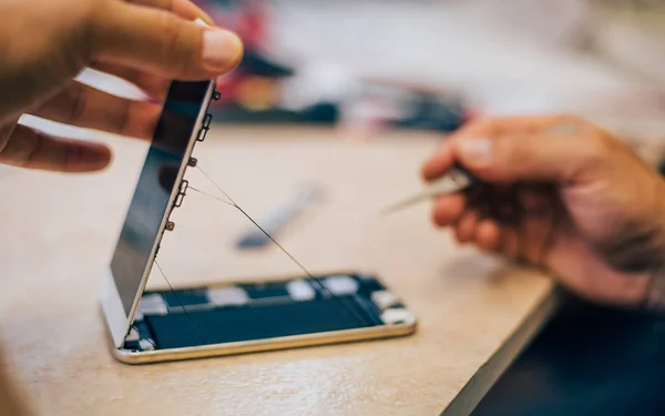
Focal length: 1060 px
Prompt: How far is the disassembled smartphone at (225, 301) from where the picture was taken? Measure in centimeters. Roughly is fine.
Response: 48 centimeters

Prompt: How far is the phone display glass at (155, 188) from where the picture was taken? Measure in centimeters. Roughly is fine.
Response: 45 centimeters

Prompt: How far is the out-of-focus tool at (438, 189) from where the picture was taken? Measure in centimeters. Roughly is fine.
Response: 64 centimeters

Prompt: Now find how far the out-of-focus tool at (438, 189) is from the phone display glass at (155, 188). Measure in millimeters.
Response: 239 millimeters

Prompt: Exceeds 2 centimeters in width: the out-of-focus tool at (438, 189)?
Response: no

